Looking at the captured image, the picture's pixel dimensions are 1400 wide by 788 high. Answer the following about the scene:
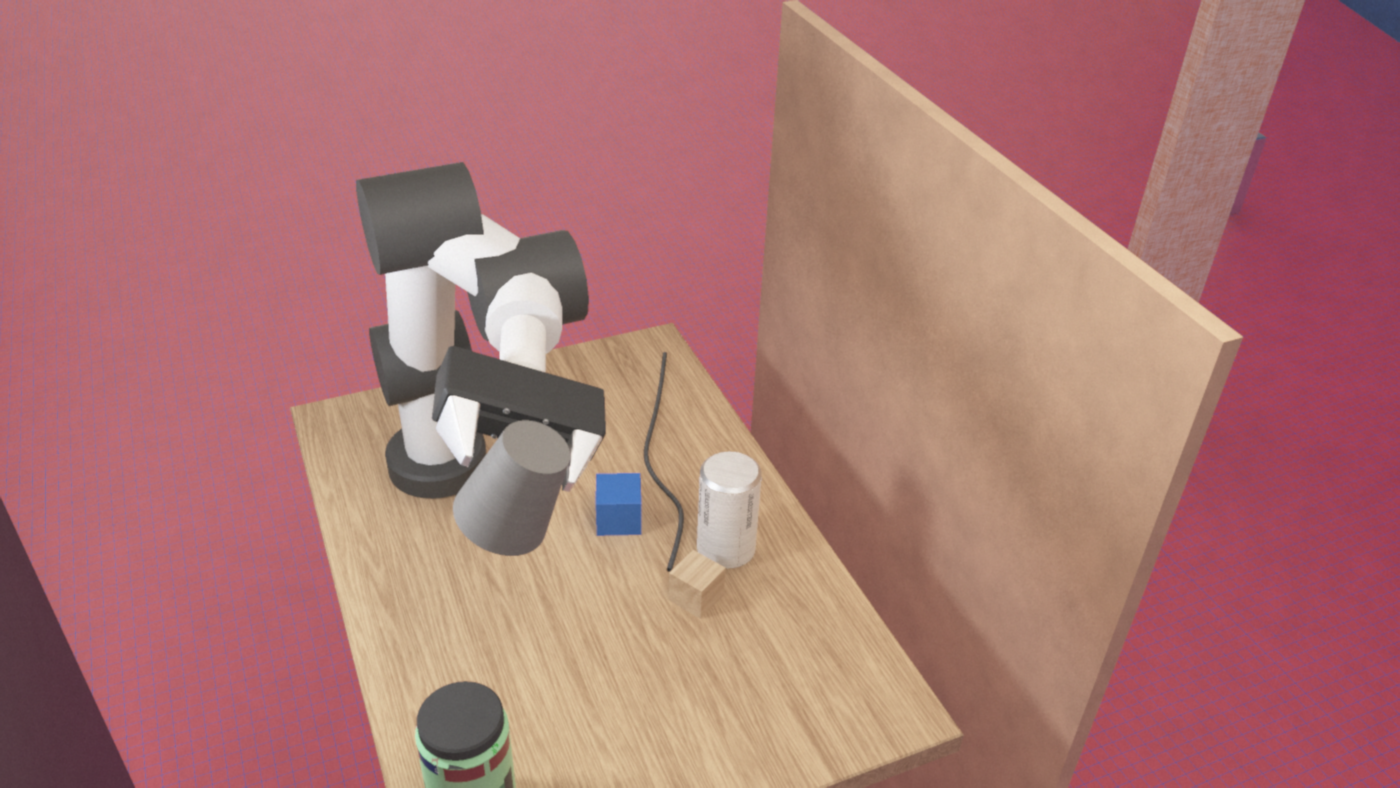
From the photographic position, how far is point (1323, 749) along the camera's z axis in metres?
2.02

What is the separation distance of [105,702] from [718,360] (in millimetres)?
1475

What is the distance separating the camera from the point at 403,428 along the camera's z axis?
1.37 metres

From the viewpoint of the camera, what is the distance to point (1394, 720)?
207.7cm

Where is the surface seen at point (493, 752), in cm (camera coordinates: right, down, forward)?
(-17.0, 29.5, 97.3)

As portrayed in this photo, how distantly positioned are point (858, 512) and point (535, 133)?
2.49 meters

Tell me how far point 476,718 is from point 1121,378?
62.5cm

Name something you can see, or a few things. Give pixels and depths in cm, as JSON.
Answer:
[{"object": "can", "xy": [728, 508], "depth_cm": 125.0}]

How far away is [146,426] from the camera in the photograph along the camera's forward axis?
2592 mm

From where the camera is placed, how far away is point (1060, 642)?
3.996 ft

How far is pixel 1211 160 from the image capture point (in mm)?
2437

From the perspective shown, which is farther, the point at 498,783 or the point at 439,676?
the point at 439,676

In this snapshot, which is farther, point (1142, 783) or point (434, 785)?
point (1142, 783)

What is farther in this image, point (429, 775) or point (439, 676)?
point (439, 676)

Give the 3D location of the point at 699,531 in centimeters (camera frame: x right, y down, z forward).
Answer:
(-0.1, 15.2, 130.3)

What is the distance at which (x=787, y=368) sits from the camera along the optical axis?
170.5 cm

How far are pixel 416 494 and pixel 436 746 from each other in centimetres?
47.1

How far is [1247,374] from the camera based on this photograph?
2.87 metres
